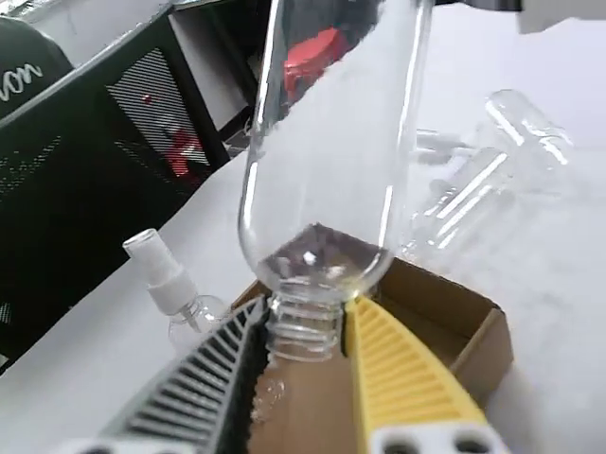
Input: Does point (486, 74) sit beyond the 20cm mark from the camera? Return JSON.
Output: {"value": true}
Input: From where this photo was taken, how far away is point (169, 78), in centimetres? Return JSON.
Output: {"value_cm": 56.4}
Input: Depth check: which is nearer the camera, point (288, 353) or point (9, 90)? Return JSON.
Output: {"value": "point (288, 353)"}
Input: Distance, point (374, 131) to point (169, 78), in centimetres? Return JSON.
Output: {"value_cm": 51.7}
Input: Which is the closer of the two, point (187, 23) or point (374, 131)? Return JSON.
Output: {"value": "point (374, 131)"}
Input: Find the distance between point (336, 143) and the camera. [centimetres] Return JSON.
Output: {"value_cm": 11.6}
